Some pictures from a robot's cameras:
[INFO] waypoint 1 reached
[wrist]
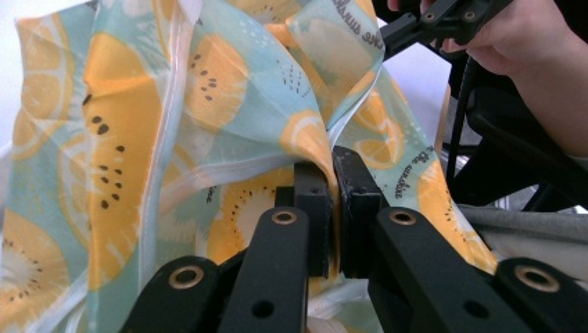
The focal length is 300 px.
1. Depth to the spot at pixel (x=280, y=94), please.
10.7 cm
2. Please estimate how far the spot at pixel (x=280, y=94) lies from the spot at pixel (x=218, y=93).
2.1 cm
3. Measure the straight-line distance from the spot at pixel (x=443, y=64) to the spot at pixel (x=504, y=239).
25.4 cm
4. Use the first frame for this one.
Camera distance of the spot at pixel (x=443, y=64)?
44.0 cm
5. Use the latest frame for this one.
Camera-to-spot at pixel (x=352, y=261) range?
8.6 cm
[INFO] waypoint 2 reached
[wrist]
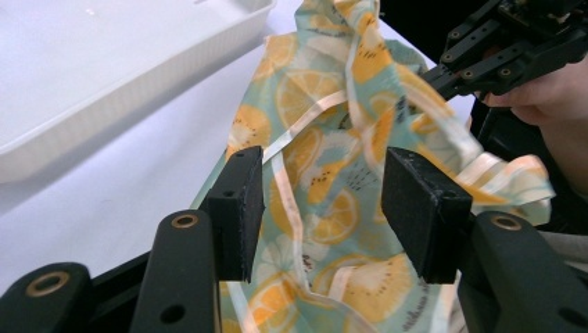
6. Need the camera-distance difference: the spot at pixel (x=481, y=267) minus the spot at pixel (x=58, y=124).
-10.9 cm
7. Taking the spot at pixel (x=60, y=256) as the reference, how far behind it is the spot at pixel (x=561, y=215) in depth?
23.0 cm
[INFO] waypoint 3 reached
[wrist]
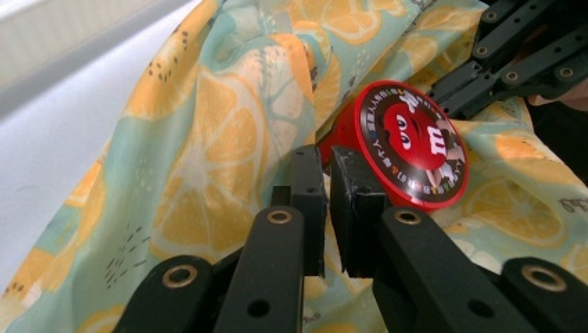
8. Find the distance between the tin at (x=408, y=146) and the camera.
12.7 cm
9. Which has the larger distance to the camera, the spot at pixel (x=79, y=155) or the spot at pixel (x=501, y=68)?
The spot at pixel (x=501, y=68)
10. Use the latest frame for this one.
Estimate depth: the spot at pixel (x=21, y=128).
14.0 cm
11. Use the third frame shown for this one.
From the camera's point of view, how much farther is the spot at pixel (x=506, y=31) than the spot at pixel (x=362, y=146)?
4.6 cm
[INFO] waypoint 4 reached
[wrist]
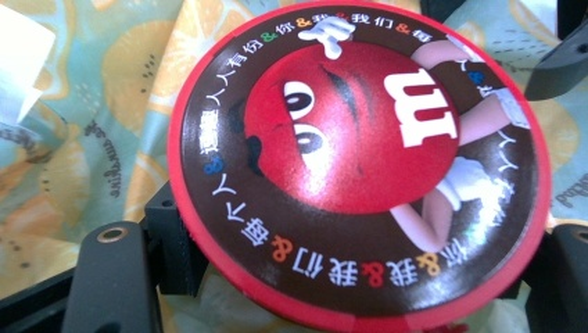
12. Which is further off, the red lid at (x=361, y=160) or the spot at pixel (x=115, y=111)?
The spot at pixel (x=115, y=111)
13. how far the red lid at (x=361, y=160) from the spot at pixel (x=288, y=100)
2.3 cm
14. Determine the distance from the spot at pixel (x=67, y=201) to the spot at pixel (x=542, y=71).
15.3 cm
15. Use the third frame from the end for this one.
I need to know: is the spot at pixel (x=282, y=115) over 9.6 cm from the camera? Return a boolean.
True
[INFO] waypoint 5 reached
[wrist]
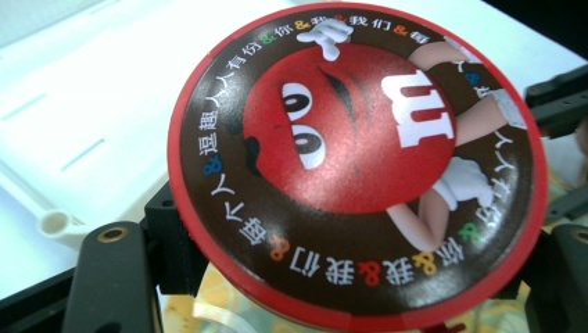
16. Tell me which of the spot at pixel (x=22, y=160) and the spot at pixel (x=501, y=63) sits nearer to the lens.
The spot at pixel (x=22, y=160)
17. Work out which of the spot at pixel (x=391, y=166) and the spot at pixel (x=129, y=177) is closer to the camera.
The spot at pixel (x=391, y=166)
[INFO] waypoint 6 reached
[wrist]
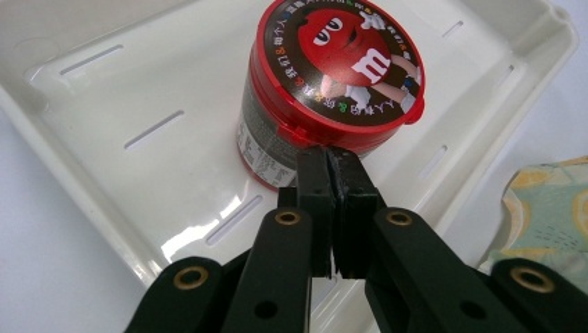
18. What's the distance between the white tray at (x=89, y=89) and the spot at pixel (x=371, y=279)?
16.9 cm
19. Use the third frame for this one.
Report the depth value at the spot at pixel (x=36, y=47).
14.3 cm
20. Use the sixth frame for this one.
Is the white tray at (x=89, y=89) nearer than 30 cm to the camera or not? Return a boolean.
True
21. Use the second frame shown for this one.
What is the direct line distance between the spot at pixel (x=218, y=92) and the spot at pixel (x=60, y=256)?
17.7 cm
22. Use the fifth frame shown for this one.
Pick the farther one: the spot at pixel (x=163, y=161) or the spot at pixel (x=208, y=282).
The spot at pixel (x=163, y=161)
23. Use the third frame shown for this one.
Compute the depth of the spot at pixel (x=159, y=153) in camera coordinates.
10.9 cm
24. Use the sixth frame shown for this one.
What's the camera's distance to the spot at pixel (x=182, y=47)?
18.3 cm
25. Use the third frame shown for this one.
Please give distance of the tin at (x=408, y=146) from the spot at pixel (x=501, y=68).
10.4 cm
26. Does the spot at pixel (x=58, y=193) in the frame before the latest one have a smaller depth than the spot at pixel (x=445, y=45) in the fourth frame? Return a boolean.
False
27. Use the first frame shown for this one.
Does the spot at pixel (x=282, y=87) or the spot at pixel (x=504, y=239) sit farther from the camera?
The spot at pixel (x=504, y=239)
